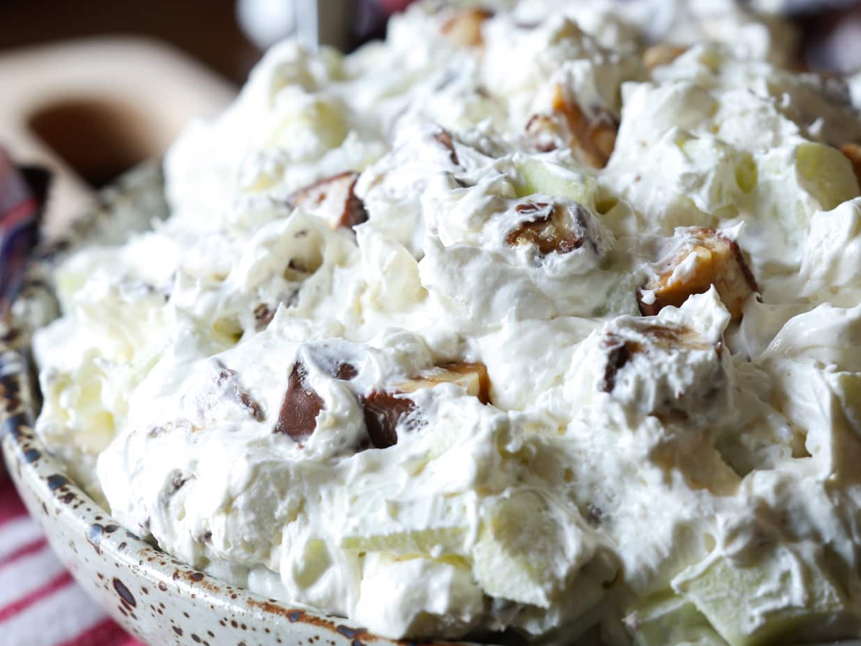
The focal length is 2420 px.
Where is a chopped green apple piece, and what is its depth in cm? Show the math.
Pixel: (763, 598)
Edges: (674, 590), (849, 607)
Apparent size = sqrt((849 - 674)^2 + (607 - 590)^2) = 176 px
Actual size: about 2.5 cm
Distance = focal length * actual size / apparent size = 2420 * 2.5 / 176 = 34.4 cm
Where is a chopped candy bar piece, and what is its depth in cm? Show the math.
Pixel: (700, 274)
Edges: (638, 290), (748, 262)
Apparent size = sqrt((748 - 638)^2 + (290 - 262)^2) = 114 px
Actual size: about 1.7 cm
Distance = focal length * actual size / apparent size = 2420 * 1.7 / 114 = 36.1 cm
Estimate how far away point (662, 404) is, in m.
0.345
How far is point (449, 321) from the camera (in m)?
0.368
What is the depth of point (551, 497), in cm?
34.4
